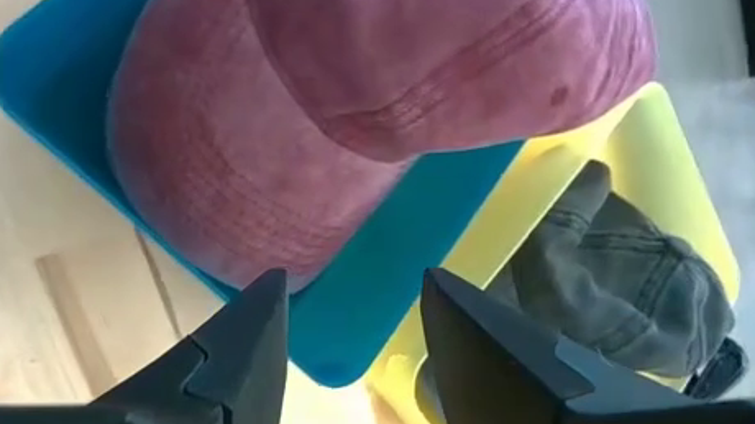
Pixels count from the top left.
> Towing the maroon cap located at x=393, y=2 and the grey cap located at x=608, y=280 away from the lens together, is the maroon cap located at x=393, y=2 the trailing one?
yes
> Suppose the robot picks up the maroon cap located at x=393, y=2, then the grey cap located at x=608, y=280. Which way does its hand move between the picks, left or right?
right
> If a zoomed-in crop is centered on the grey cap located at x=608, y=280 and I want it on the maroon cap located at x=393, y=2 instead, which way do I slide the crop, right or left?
left
